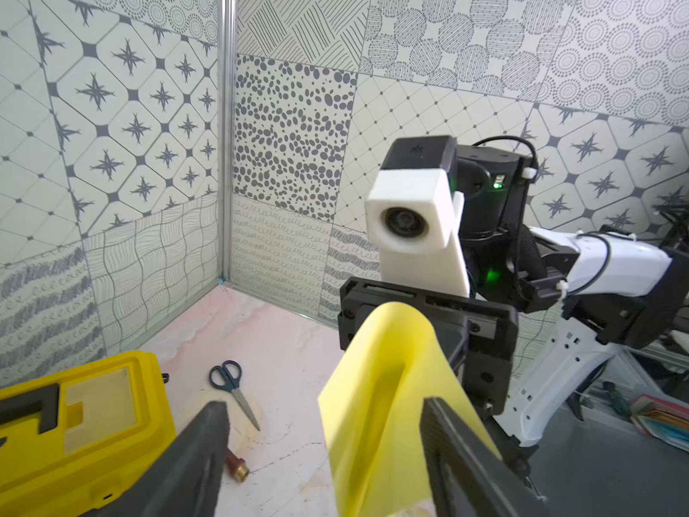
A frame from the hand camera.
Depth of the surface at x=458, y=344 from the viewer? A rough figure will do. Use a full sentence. Along the camera's viewing axis, the surface at x=458, y=344 is 14 cm out.
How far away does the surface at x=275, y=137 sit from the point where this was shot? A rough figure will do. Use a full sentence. The camera sees the surface at x=275, y=137 at a depth of 75 cm.
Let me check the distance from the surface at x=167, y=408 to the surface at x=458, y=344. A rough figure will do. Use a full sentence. In the real scene, the surface at x=167, y=408 and the surface at x=458, y=344 are separated by 41 cm, point to point.
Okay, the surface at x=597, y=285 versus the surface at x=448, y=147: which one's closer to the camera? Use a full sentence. In the depth comparison of the surface at x=597, y=285 and the surface at x=448, y=147, the closer one is the surface at x=448, y=147.
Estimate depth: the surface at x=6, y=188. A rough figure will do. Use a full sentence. From the viewpoint of this photo, the surface at x=6, y=188 is 37 cm away.
